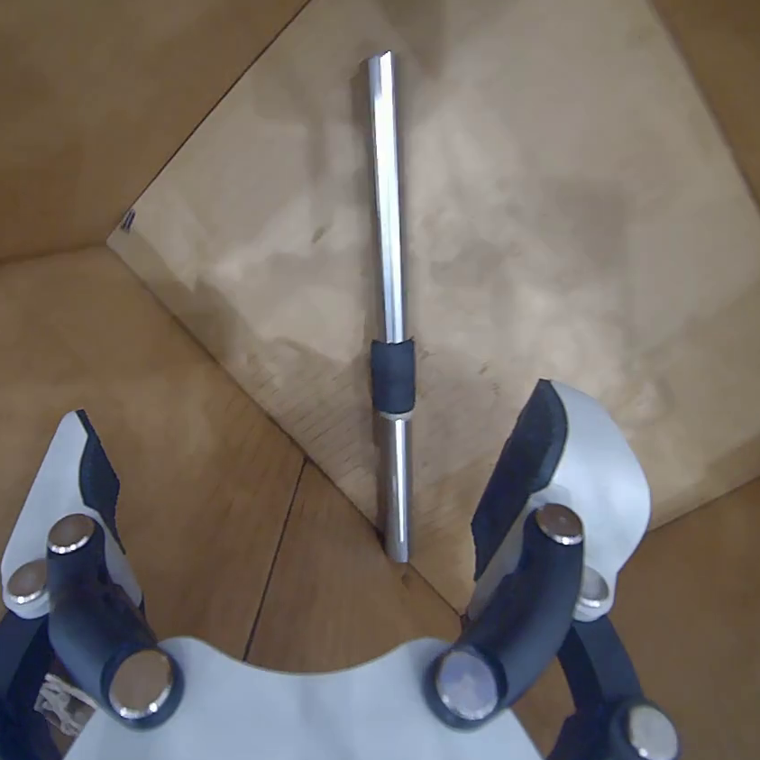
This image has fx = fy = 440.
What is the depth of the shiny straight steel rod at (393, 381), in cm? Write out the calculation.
Physical span ≈ 24.1 cm
Edge pixels: (384, 53), (398, 562)
Apparent span = √((398 − 384)² + (562 − 53)²) = 509 px
Depth = focal length × physical span ÷ apparent span = 440 × 24.1 ÷ 509 = 20.8 cm
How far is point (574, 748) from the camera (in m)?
0.070
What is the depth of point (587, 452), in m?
0.084
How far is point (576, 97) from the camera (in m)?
0.156
